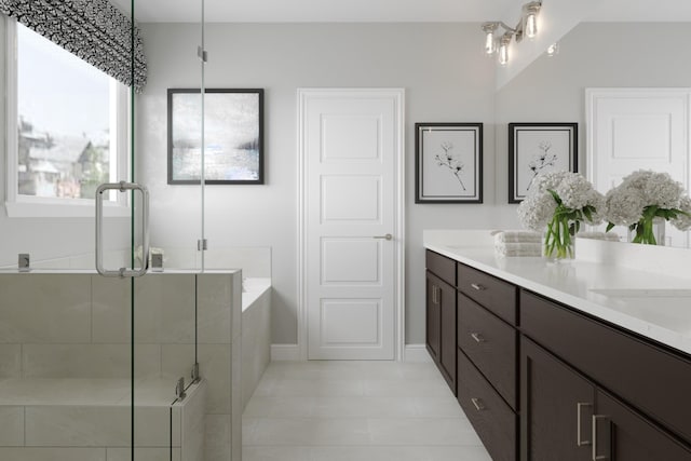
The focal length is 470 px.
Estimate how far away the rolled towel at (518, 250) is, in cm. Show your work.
Edge pixels: (495, 249), (542, 250)
True size ≈ 24.4 cm
Size in pixels = sqrt((542 - 495)^2 + (250 - 249)^2) = 47 px
Distance from the camera = focal length * true size / size in pixels = 470 * 24.4 / 47 = 244.0 cm
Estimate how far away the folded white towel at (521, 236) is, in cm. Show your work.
Edge pixels: (494, 236), (542, 236)
True size ≈ 25.6 cm
Size in pixels = 542 - 494 = 48 px
Distance from the camera = focal length * true size / size in pixels = 470 * 25.6 / 48 = 250.7 cm
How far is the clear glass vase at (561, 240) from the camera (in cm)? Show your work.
Edge pixels: (557, 216), (557, 259)
True size ≈ 19.7 cm
Size in pixels = 259 - 216 = 43 px
Distance from the camera = focal length * true size / size in pixels = 470 * 19.7 / 43 = 215.3 cm
